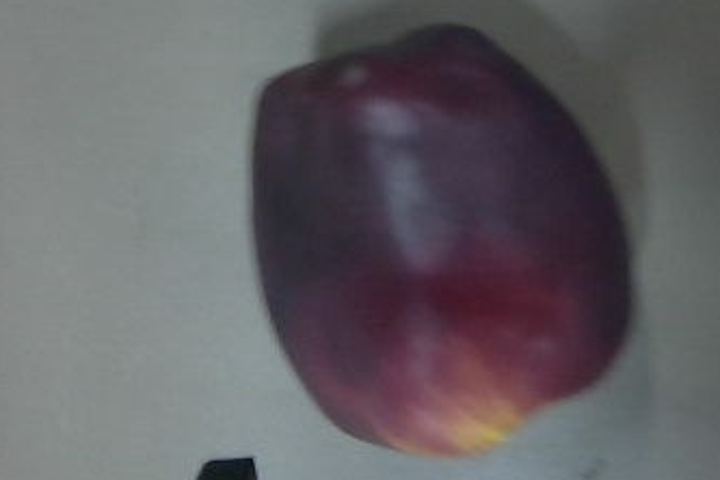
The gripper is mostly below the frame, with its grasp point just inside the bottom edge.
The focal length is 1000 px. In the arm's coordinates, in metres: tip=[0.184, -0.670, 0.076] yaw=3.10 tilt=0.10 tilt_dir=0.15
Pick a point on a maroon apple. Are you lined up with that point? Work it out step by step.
Maroon apple: pixel (440, 243)
Spot straight below the gripper: (566, 362)
Gap right in the image ~ -0.025 m
Gap up in the image ~ 0.026 m
Image right, in the arm's axes = (cos(yaw), sin(yaw)) = (cos(3.10), sin(3.10)) = (-0.999, 0.042)
Image up, in the arm's axes = (-sin(yaw), cos(yaw)) = (-0.042, -0.999)
Move = gap right * image right + gap up * image up = -0.025 * (-0.999, 0.042) + 0.026 * (-0.042, -0.999) = (0.024, -0.027) m
Target = tip + move = (0.184, -0.670) + (0.024, -0.027) = (0.208, -0.697) m
Distance to move = sqrt(0.024**2 + (-0.027)**2) = 0.036 m
Lined up (within 0.02 m)? 0.036 >= 0.02, so no
